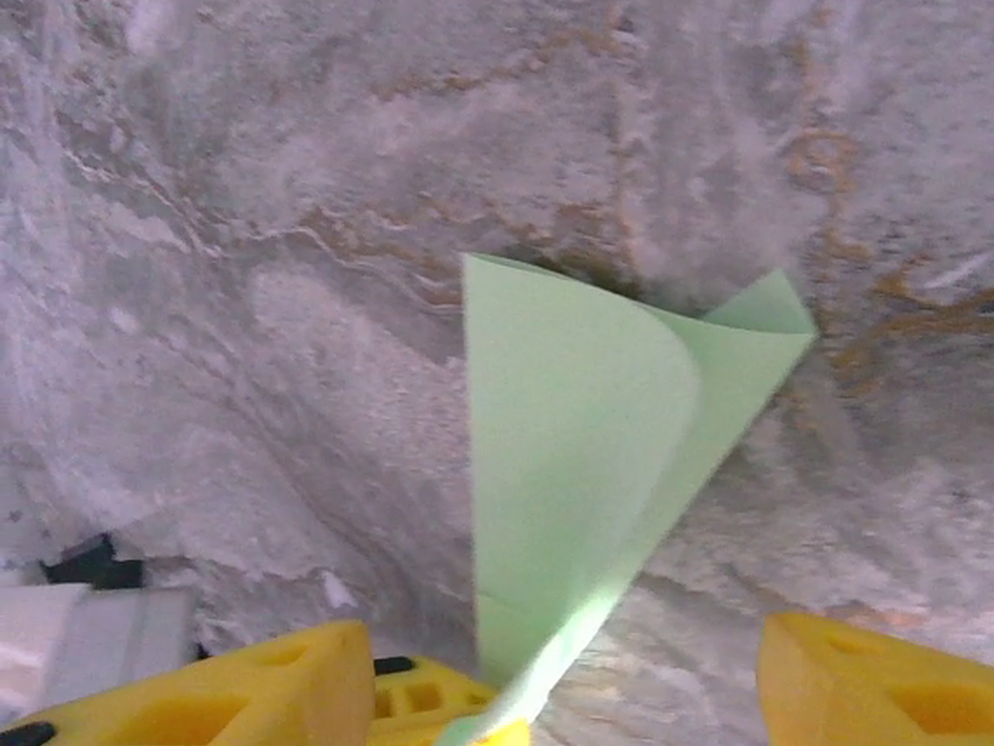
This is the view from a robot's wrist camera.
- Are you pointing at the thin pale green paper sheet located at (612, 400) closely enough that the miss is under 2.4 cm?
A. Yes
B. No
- A
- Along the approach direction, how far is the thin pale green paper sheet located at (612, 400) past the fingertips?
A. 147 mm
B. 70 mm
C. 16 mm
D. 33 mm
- B
